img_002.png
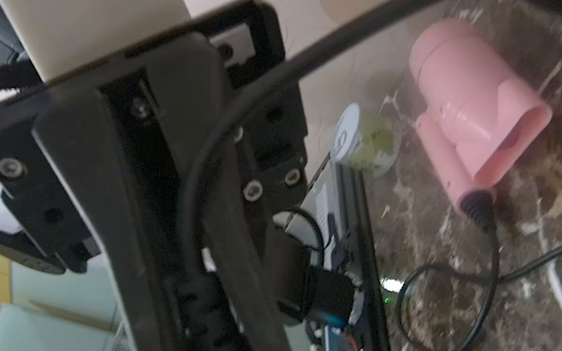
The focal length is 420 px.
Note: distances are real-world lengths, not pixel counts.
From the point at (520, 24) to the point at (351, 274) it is 300mm.
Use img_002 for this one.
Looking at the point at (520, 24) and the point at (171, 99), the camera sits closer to the point at (171, 99).
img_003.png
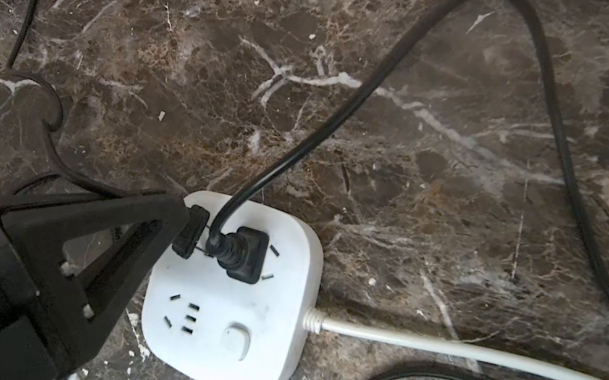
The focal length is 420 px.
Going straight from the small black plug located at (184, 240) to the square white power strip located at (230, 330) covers 52mm.
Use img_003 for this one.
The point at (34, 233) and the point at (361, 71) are 199mm apart.
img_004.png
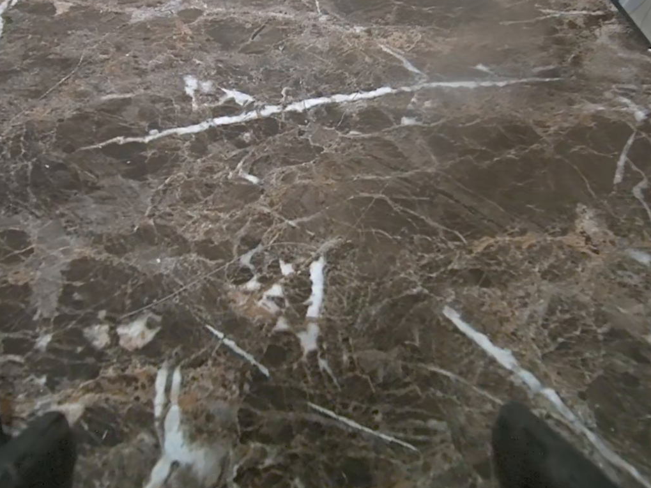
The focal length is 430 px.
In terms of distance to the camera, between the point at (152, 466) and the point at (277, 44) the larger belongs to the point at (277, 44).
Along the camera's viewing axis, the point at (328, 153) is 221mm out.
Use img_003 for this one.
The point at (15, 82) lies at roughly 371mm from the camera.
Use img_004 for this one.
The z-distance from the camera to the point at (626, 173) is 239mm.
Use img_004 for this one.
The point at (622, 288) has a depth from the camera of 204mm.
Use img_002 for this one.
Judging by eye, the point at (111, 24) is 124mm from the camera.
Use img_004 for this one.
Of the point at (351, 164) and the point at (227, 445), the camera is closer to the point at (227, 445).
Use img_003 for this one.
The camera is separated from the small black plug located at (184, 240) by 218mm.
